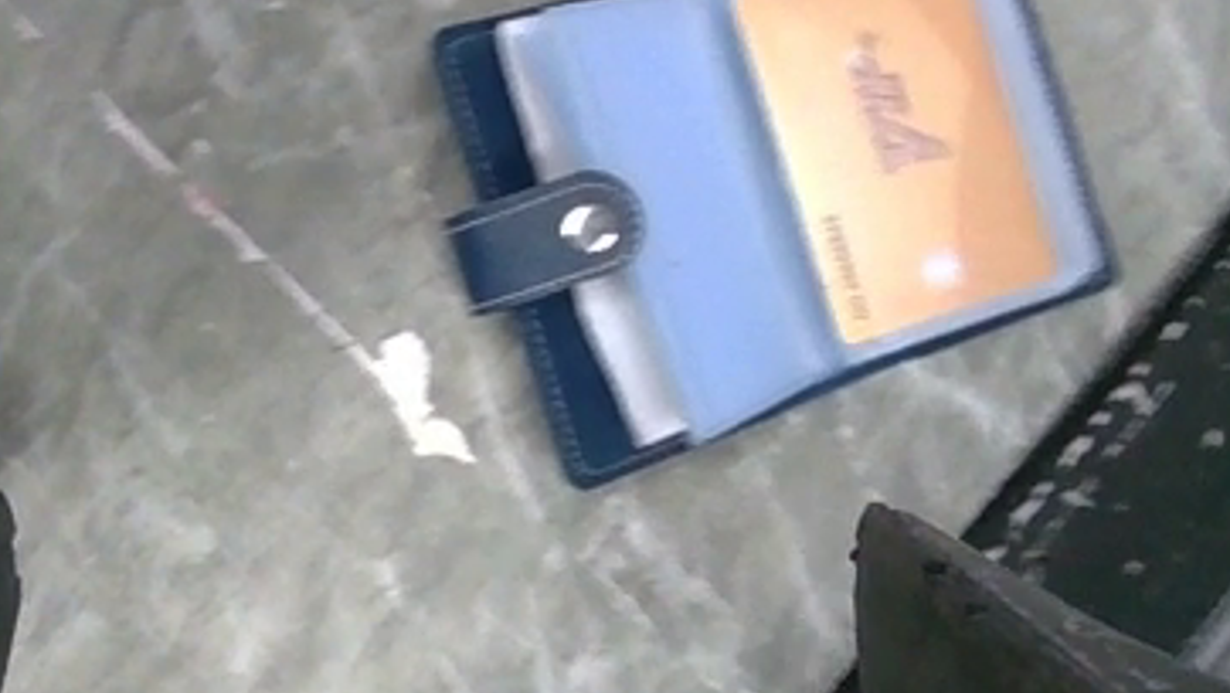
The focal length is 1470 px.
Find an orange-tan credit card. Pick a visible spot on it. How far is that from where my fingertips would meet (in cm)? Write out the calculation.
Where the fingertips would meet: pixel (428, 531), depth ≈ 14.9 cm
Orange-tan credit card: pixel (888, 103), depth ≈ 33.7 cm
Ahead = object depth - fingertip depth = 33.7 - 14.9 = 18.8 cm
Right of the fingertips ≈ 9.8 cm
Down from the fingertips ≈ -7.6 cm
Total distance = √(ahead² + right² + down²) = √(18.8² + 9.8² + (-7.6)²) = 22.5 cm
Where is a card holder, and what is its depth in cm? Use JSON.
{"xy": [596, 86], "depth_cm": 31.0}
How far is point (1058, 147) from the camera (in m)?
0.35
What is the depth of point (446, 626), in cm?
32.9
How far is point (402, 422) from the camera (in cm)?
32.9
